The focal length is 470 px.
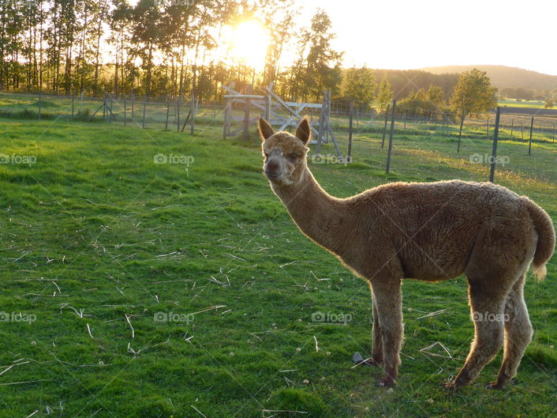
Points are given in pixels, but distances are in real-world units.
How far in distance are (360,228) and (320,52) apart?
6520cm

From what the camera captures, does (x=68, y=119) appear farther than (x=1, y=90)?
No

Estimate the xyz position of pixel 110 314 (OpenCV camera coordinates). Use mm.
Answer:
(-2350, 1480, 6912)

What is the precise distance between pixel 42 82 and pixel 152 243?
59.3m

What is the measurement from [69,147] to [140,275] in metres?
10.9

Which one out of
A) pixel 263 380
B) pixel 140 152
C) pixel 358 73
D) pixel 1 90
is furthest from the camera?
pixel 358 73

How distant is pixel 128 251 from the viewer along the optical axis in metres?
9.50

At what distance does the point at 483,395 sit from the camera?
5119 mm

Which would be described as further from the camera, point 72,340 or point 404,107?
point 404,107

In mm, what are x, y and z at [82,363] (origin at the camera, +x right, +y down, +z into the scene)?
(-2218, 1751, 5605)

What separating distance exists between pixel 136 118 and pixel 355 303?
3510cm

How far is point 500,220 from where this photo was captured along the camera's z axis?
4850 mm

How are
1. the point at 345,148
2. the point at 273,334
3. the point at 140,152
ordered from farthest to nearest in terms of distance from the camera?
1. the point at 345,148
2. the point at 140,152
3. the point at 273,334

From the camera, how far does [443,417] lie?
4.74 meters

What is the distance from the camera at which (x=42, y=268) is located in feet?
27.9

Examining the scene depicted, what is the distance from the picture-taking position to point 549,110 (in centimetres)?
1405

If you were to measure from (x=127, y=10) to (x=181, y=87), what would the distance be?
11.2m

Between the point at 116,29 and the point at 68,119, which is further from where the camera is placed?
the point at 116,29

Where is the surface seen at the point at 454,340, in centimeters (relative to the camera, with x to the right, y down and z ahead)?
(243, 182, 639)

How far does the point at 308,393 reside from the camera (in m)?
5.00

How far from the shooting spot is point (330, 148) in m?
28.3

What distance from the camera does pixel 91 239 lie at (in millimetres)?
10102

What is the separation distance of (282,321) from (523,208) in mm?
3619
